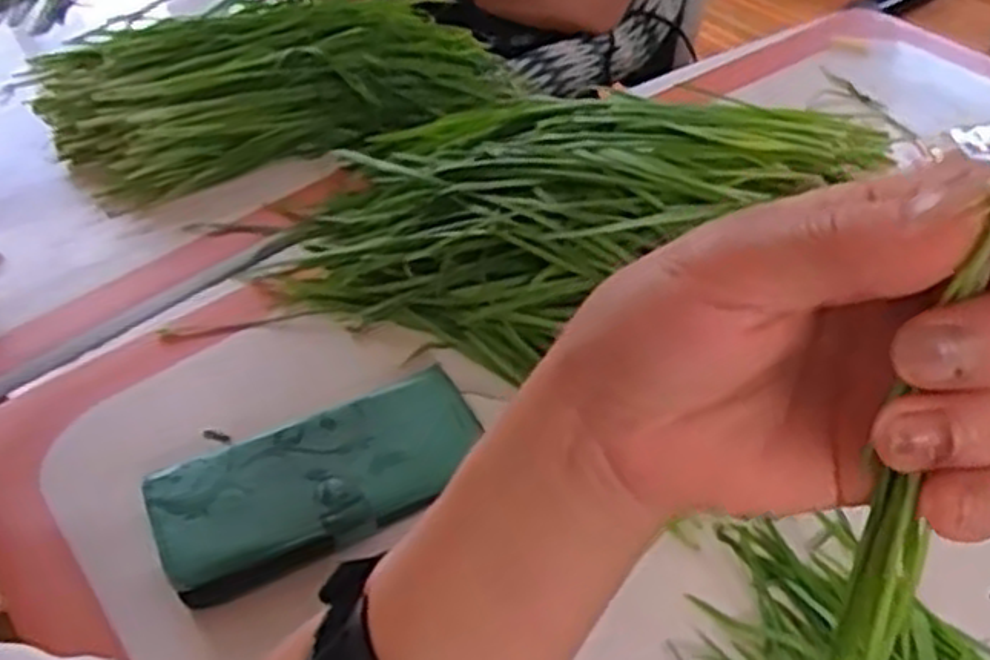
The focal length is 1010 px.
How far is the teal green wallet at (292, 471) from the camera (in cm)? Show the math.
Edges: (158, 553), (483, 428)
Real size ≈ 17.2 cm
Size in pixels = sqrt((483 - 158)^2 + (553 - 428)^2) = 348 px
Distance from the camera = focal length * real size / size in pixels = 1010 * 17.2 / 348 = 49.9 cm
